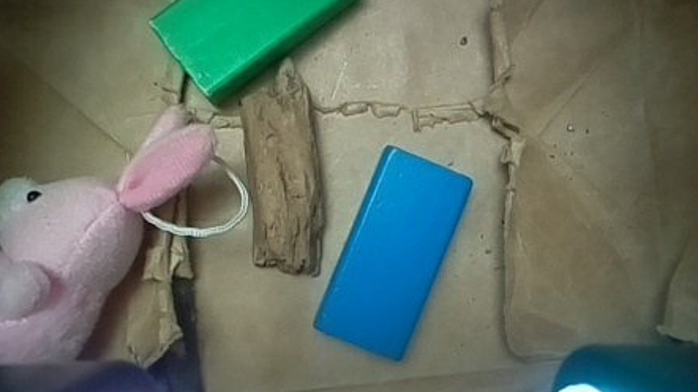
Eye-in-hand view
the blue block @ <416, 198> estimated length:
0.060 m
